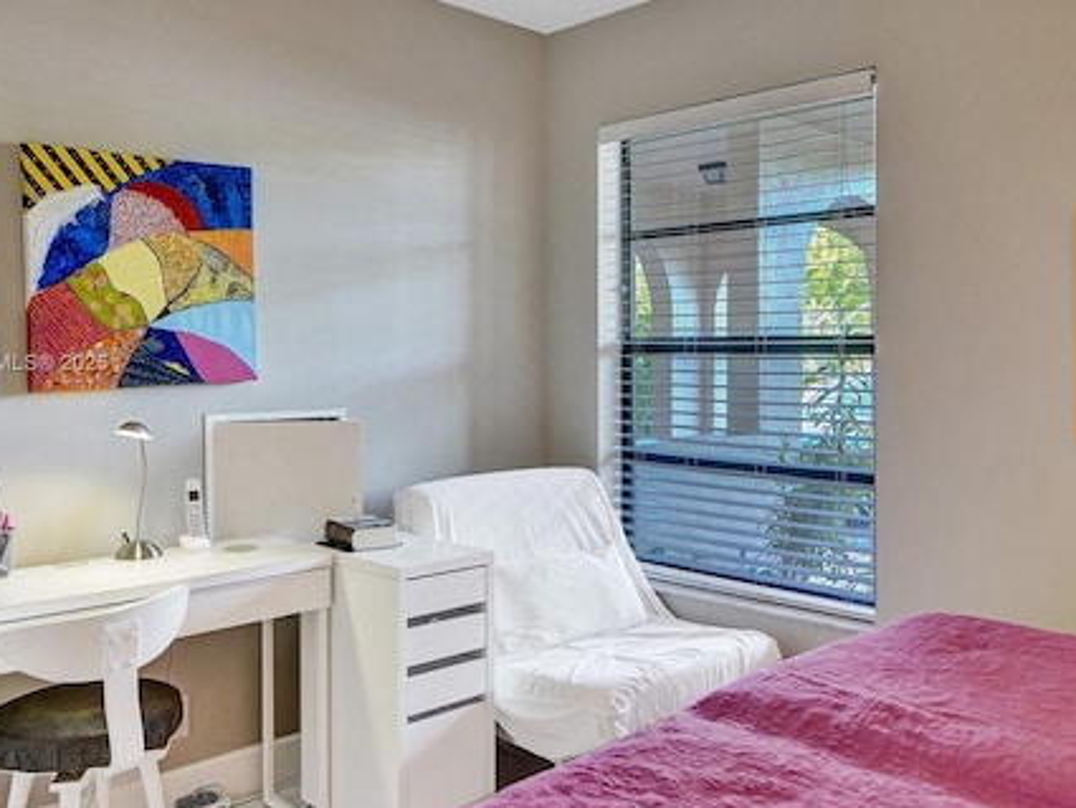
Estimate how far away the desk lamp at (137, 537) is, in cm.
269.9
